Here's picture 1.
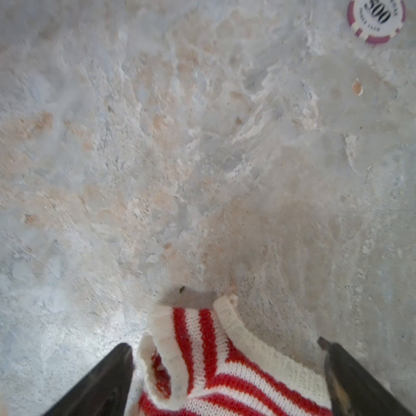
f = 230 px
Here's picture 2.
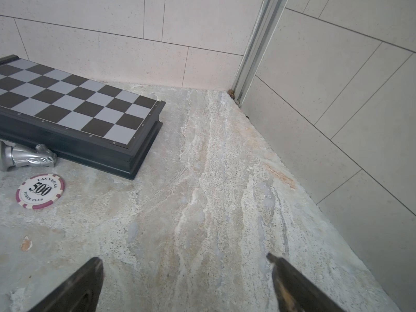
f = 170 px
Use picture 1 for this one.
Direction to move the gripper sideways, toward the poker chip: right.
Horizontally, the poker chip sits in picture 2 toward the left.
